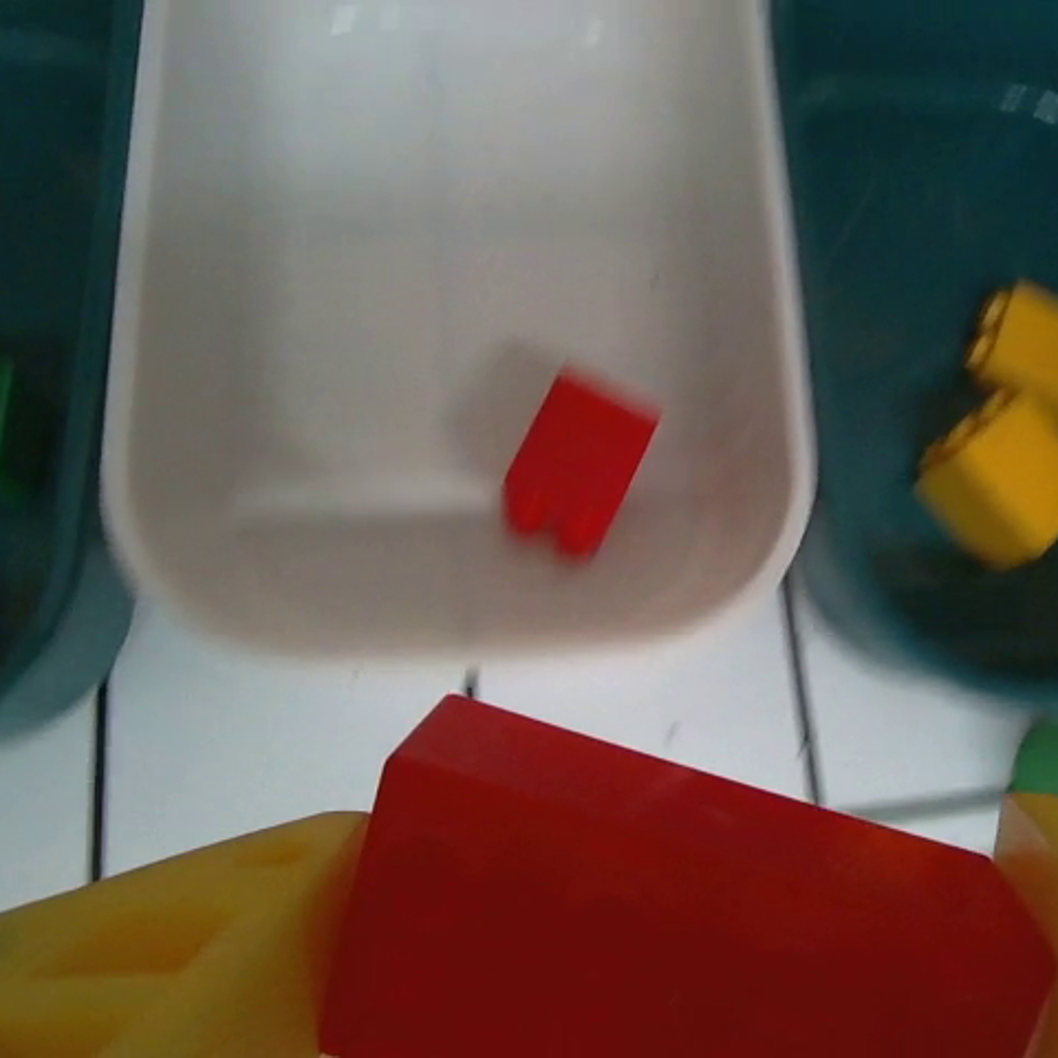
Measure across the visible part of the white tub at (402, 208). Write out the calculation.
True size ≈ 16.2 cm
Edges: (117, 328), (799, 328)
Apparent size = 799 − 117 = 682 px
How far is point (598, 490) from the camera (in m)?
0.241
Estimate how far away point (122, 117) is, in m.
0.209
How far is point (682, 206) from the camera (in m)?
0.301
